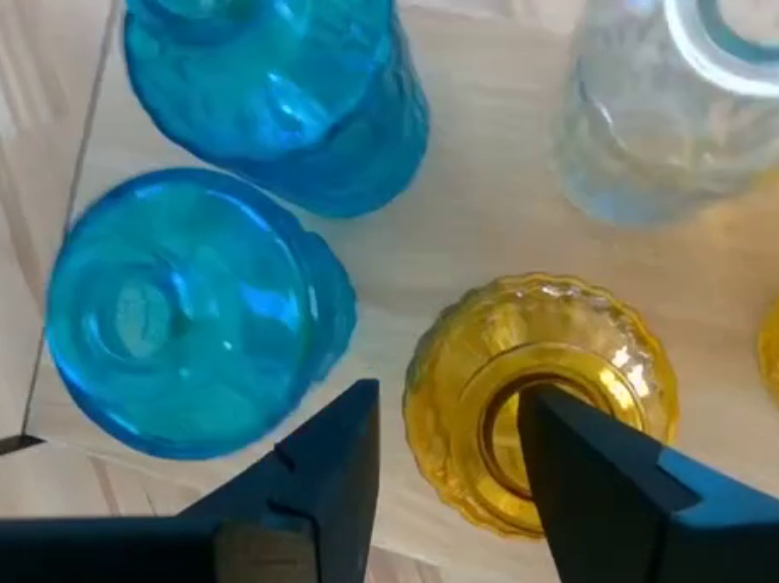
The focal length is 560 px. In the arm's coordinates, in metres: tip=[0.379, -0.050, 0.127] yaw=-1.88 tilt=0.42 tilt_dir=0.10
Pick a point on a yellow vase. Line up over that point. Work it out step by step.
Yellow vase: pixel (538, 328)
Where the gripper would land: (462, 399)
Gap right in the image ≈ 0.014 m
Gap up in the image ≈ 0.014 m
Image right, in the arm's axes = (cos(yaw), sin(yaw)) = (cos(-1.88), sin(-1.88)) = (-0.304, -0.953)
Image up, in the arm's axes = (-sin(yaw), cos(yaw)) = (0.953, -0.304)
Move = gap right · image right + gap up · image up = 0.014 · (-0.304, -0.953) + 0.014 · (0.953, -0.304) = (0.009, -0.018) m
New position = tip + move = (0.379, -0.050) + (0.009, -0.018) = (0.388, -0.068) m
Length of the move = √(0.009² + (-0.018)²) = 0.02012 m
Lined up before moving (within 0.02 m)? 0.02012 ≥ 0.02, so no
